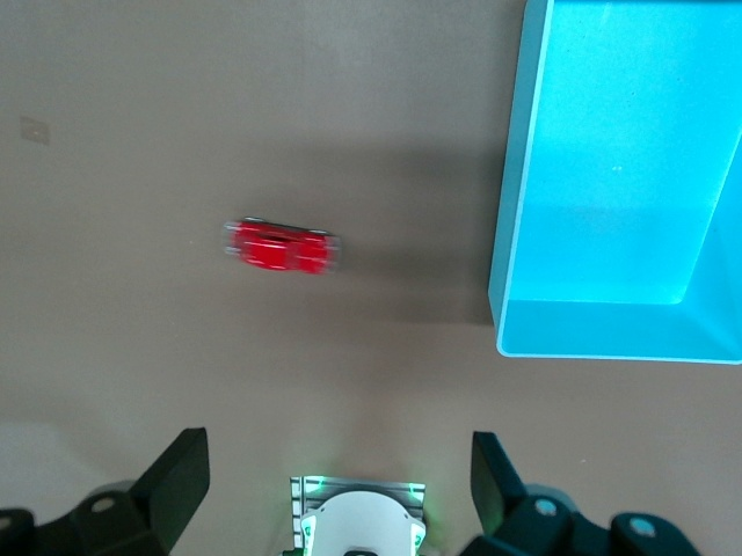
Prompt: Before grasping, the arm should get the blue box located at [617, 261] into the image centre. Should the camera yaw right or left?
Response: right

Prompt: Starting at the middle of the photo, does the path to the blue box located at [617, 261] head towards or away from the left border?
Response: away from

